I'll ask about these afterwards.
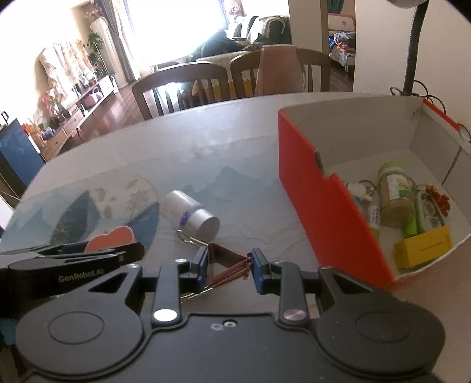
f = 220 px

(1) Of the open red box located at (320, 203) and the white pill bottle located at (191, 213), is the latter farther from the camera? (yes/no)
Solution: yes
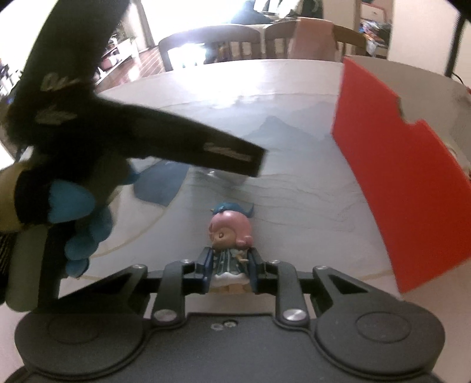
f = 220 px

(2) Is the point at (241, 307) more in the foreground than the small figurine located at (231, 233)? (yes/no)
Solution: no
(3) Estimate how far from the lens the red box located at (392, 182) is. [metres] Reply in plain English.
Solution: The z-distance from the camera to the red box located at (392, 182) is 0.149 m.
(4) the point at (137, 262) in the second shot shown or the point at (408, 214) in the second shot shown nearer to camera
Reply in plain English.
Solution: Between the point at (137, 262) in the second shot shown and the point at (408, 214) in the second shot shown, the lens is nearest to the point at (408, 214) in the second shot shown.
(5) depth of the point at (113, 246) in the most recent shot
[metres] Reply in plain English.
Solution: Relative to the camera, the point at (113, 246) in the most recent shot sits at a depth of 0.203 m.
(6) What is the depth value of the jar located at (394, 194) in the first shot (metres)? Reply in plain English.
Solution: The distance between the lens and the jar located at (394, 194) in the first shot is 0.200 m.
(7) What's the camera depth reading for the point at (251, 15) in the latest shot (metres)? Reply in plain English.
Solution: The depth of the point at (251, 15) in the latest shot is 1.475 m.
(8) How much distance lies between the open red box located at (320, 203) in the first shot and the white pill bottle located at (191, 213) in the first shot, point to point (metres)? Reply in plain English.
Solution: The estimated distance from the white pill bottle located at (191, 213) in the first shot to the open red box located at (320, 203) in the first shot is 0.136 m.
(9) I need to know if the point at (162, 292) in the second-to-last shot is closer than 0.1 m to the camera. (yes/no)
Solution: yes
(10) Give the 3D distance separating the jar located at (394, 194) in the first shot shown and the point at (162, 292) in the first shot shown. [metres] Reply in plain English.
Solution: The straight-line distance between the jar located at (394, 194) in the first shot shown and the point at (162, 292) in the first shot shown is 0.250 m.
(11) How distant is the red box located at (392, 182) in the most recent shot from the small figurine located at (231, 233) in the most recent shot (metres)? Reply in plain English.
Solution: The Euclidean distance from the small figurine located at (231, 233) in the most recent shot to the red box located at (392, 182) in the most recent shot measures 0.141 m.
